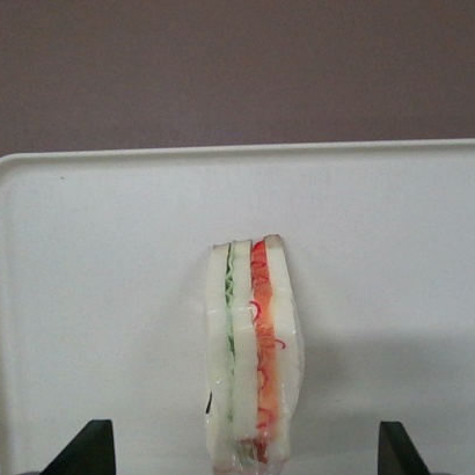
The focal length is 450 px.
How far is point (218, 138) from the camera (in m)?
0.297
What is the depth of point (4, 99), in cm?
29.2
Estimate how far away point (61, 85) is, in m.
0.292
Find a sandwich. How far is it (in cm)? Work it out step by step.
Position in the image: (251, 355)
Opposite edges: (206, 360), (304, 360)
Span in the image = 304 - 206 = 98 px
Actual span ≈ 5.1 cm
Distance from the camera = focal length · actual span / span in the image = 450 · 5.1 / 98 = 23.4 cm
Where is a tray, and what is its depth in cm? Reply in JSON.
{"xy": [430, 255], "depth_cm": 30.5}
